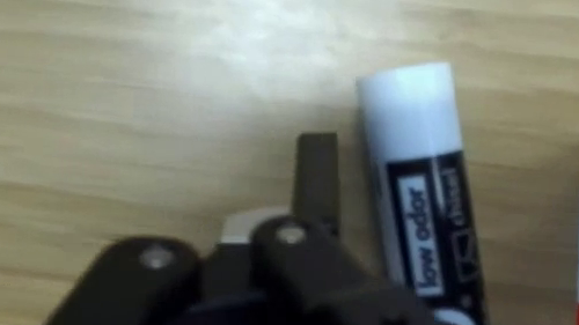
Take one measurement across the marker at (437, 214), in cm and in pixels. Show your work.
Actual size: about 1.7 cm
Edges: (378, 223), (471, 210)
Size in pixels = sqrt((471 - 378)^2 + (223 - 210)^2) = 94 px
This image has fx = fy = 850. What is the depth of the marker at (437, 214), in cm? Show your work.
Distance = focal length * actual size / size in pixels = 850 * 1.7 / 94 = 15.4 cm
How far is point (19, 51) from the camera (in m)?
0.17
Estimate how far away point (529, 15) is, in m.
0.17
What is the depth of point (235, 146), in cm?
17.1
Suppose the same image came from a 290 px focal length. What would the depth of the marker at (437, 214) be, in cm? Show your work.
Distance = focal length * actual size / size in pixels = 290 * 1.7 / 94 = 5.2 cm
